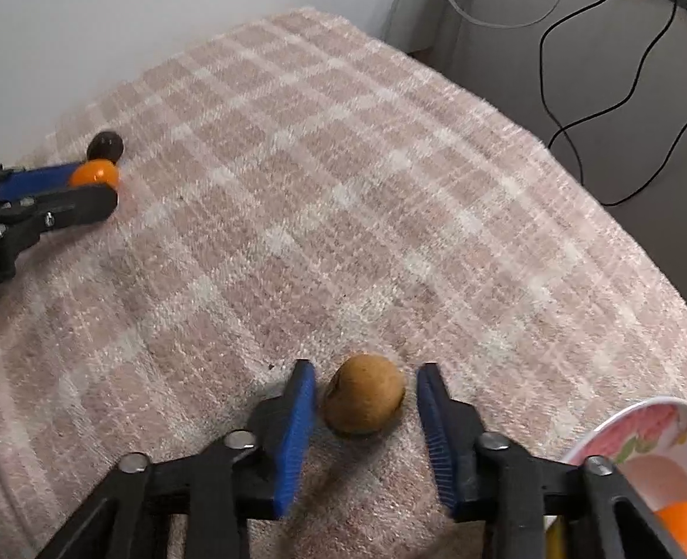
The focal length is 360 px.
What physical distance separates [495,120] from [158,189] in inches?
8.04

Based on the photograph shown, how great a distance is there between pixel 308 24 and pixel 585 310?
286 mm

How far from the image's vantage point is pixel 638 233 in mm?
388

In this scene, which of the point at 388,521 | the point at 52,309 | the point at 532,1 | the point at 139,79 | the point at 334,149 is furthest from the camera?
the point at 532,1

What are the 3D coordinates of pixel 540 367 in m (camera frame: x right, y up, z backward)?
(0.085, -0.038, -0.136)

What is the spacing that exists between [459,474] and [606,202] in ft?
1.68

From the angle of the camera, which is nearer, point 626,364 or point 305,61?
point 626,364

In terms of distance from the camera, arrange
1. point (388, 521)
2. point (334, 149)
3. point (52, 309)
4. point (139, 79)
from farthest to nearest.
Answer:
point (139, 79) > point (334, 149) > point (52, 309) > point (388, 521)

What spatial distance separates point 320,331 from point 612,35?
434mm

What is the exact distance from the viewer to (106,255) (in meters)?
0.14

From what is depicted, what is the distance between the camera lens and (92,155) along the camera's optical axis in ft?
0.52

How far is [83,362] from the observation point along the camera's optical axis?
121 mm

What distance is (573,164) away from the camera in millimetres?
403

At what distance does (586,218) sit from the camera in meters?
0.18

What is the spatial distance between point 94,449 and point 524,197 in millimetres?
238

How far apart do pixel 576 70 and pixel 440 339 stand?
0.40m

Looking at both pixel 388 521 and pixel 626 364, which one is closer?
pixel 388 521

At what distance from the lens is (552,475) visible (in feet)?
0.21

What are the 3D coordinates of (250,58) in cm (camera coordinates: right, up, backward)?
(-6.8, 15.7, -21.8)

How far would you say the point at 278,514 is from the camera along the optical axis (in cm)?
6.3

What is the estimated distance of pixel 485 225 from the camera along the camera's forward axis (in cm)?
16.6

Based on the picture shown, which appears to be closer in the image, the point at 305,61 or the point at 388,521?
the point at 388,521

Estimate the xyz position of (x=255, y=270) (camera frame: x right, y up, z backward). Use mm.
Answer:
(-37, 4, -147)
